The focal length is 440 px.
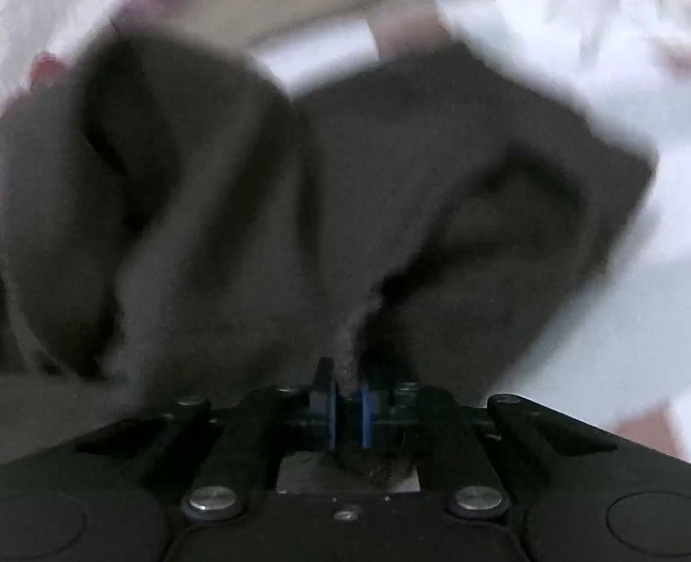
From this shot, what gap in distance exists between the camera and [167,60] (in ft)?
0.674

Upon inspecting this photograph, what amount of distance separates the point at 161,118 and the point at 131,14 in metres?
0.282

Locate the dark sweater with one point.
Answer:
(239, 223)

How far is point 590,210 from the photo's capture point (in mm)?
139

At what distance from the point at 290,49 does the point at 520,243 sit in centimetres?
35.8

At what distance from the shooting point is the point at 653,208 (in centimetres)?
18.7

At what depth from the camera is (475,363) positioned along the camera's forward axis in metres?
0.148

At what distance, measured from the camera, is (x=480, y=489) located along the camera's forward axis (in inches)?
2.28

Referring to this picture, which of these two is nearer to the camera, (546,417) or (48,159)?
(546,417)

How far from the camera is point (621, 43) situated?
0.259 m

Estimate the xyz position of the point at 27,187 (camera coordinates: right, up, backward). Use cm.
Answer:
(-15.4, 4.4, -17.5)

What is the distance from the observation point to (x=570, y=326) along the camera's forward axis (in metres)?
0.174

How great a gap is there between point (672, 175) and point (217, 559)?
0.259 meters

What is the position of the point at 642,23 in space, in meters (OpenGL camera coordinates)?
(0.240, 0.204, -0.260)

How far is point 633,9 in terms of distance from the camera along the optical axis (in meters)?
0.266

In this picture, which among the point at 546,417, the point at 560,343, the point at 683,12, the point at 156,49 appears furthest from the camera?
the point at 683,12

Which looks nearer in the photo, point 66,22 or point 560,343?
point 560,343

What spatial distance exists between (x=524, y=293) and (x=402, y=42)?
289 mm
